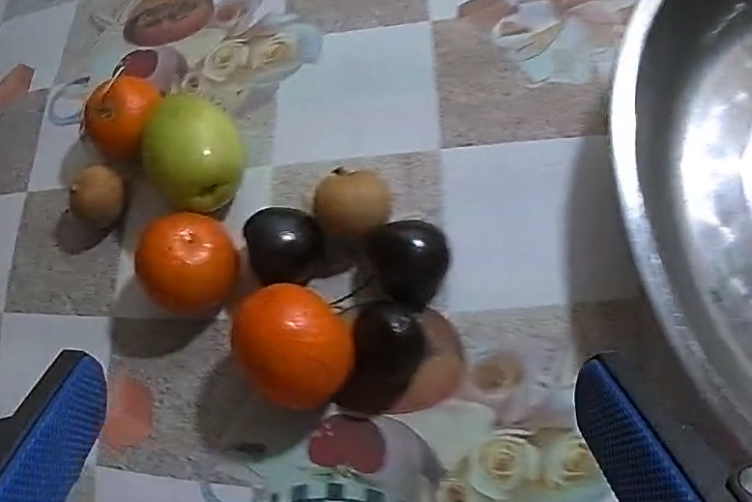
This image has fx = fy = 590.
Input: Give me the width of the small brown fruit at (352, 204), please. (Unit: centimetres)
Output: 2.7
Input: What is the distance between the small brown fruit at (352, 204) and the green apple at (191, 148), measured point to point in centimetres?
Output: 6.3
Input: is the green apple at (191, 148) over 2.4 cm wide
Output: yep
